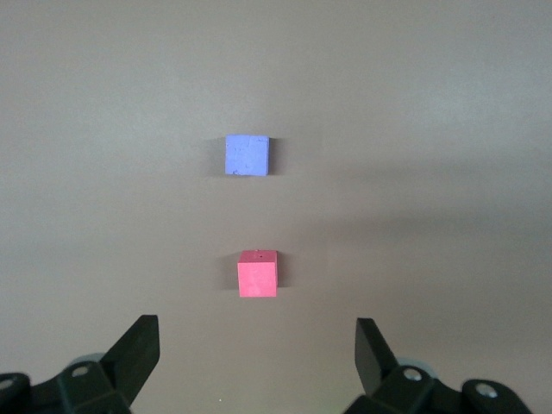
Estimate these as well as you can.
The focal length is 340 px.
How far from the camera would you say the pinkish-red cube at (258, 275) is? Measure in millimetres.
about 533 mm

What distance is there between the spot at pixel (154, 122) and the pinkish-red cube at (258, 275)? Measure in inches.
about 11.9 in

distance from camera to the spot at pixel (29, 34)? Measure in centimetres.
about 52.4 cm

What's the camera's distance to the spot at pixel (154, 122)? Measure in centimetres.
about 54.6 cm

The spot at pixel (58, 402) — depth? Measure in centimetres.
about 9.6 cm

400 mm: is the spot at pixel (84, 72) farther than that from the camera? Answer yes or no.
yes

